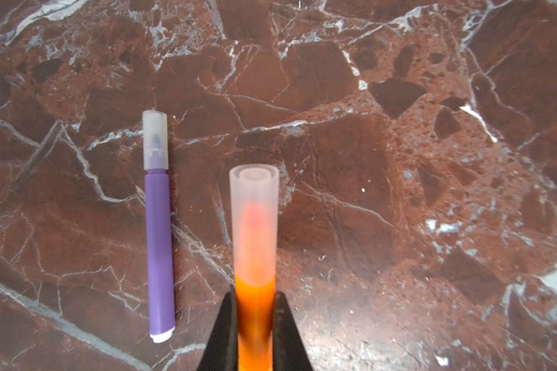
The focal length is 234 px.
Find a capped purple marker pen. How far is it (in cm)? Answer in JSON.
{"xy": [159, 246], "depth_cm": 14.8}
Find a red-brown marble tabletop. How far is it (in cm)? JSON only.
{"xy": [394, 109], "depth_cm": 14.5}
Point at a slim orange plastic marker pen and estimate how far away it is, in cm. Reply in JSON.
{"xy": [254, 287], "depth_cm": 8.0}
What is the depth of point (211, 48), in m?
0.163
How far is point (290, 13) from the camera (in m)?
0.156
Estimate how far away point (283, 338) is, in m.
0.067
